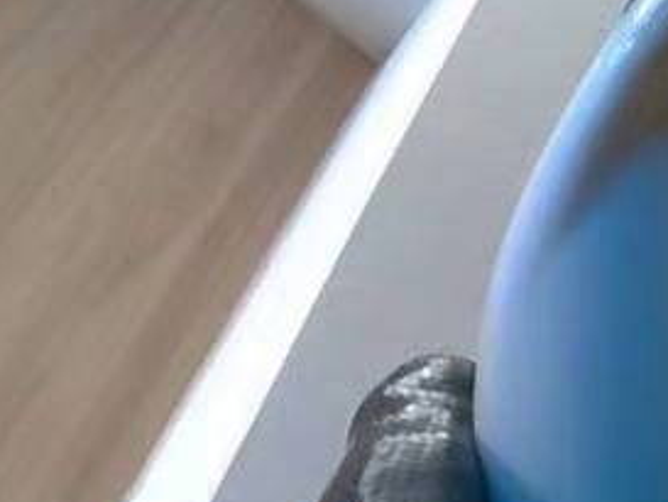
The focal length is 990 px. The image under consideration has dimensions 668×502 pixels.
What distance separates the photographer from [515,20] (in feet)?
3.008

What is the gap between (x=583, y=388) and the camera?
6.7cm

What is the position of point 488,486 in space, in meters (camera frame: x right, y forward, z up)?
(0.011, 0.070, -0.017)

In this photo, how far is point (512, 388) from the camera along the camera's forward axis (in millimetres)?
70

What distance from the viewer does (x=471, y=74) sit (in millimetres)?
881

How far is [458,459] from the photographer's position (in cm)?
6.7

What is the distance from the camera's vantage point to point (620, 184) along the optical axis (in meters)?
0.067

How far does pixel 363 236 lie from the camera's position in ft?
2.588

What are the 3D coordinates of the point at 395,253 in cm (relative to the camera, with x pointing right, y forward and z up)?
(5.0, 79.1, -0.2)

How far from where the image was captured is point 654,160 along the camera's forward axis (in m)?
0.068

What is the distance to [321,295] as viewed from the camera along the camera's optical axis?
2.456 ft
